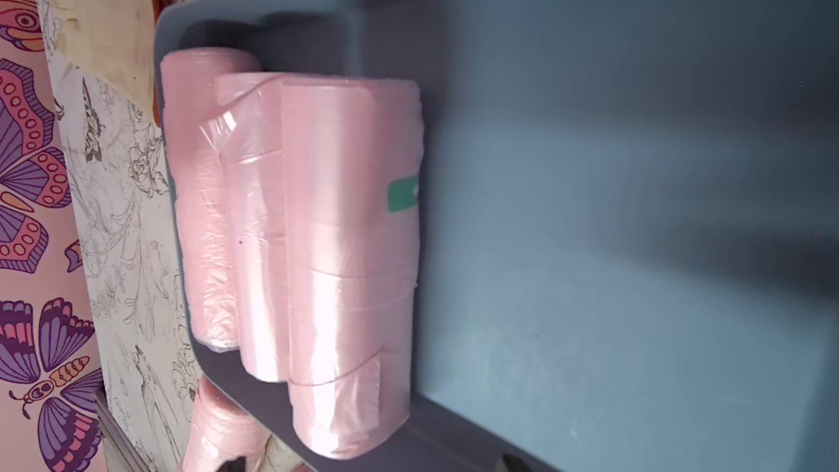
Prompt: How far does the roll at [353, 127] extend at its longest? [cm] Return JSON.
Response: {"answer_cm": 12.6}

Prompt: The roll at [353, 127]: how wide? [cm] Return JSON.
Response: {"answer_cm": 4.7}

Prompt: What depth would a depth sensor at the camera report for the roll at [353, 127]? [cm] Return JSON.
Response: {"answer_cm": 13.5}

